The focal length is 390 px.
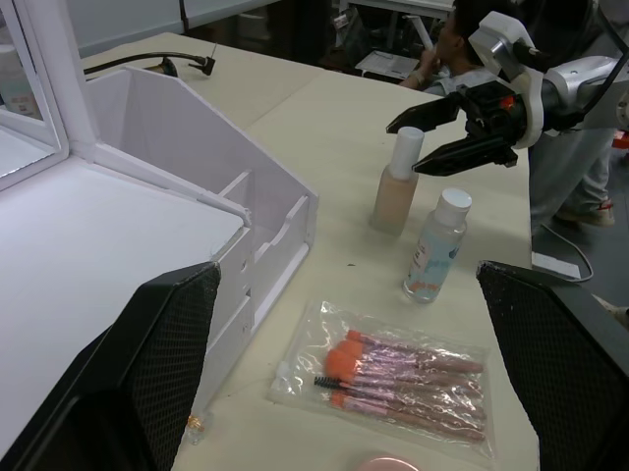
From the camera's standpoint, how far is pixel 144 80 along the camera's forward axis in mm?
324

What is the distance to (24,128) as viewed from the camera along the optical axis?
0.753 feet

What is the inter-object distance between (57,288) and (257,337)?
156mm

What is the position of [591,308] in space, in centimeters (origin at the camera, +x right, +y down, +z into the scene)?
(5.0, 1.3, 6.8)

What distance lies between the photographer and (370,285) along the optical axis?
0.342 m

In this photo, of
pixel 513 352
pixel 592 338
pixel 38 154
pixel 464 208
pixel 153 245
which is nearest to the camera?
pixel 592 338

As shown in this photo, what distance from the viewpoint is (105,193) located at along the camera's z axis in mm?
216

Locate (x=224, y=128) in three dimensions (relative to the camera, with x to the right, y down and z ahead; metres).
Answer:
(-0.073, -0.088, 0.320)

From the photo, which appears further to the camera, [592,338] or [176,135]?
[176,135]

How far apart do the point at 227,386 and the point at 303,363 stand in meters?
0.054

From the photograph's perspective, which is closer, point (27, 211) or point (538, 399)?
point (538, 399)

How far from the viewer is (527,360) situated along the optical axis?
79mm

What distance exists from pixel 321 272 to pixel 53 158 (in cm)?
21.9

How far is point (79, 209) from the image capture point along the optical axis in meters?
0.204

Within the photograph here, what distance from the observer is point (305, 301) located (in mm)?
323

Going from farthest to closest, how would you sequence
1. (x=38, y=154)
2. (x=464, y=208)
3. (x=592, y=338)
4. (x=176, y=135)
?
(x=176, y=135), (x=464, y=208), (x=38, y=154), (x=592, y=338)

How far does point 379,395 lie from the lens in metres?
0.260

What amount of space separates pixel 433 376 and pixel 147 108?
0.317 metres

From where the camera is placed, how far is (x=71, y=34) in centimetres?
19.7

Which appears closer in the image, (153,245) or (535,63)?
(153,245)

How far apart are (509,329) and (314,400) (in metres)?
0.198

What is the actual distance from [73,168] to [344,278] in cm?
22.3

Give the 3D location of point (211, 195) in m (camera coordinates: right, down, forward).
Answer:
(-0.057, -0.022, 0.220)
